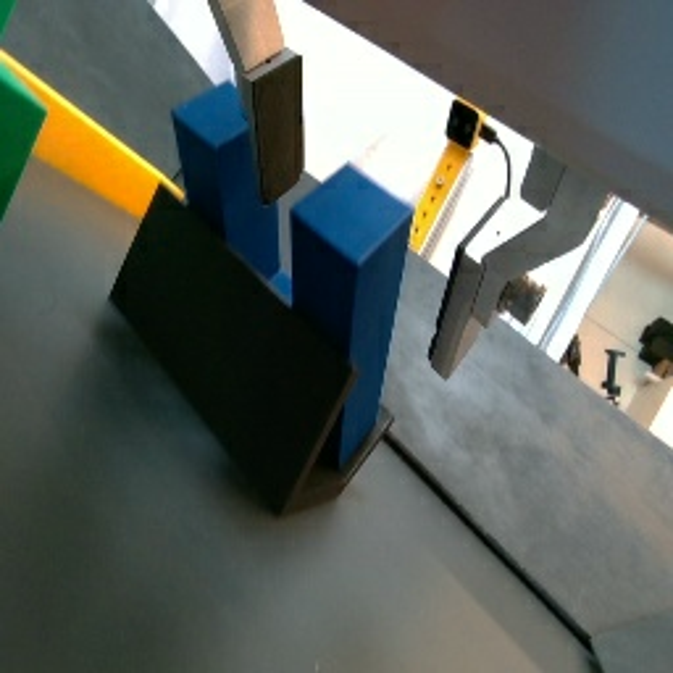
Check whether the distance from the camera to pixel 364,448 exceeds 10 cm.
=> yep
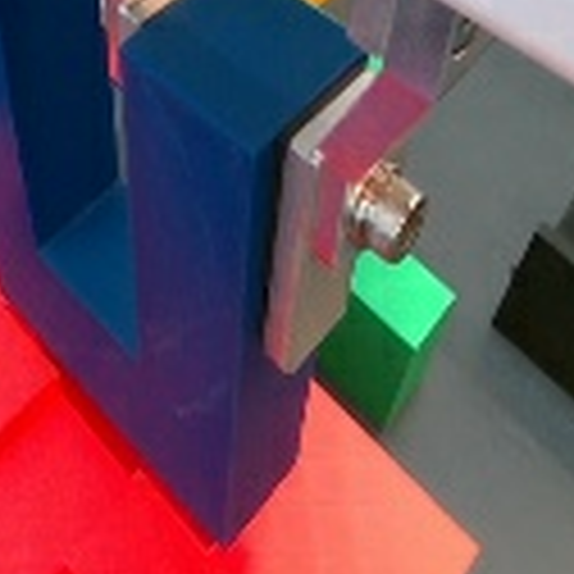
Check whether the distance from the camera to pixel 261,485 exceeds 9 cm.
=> yep
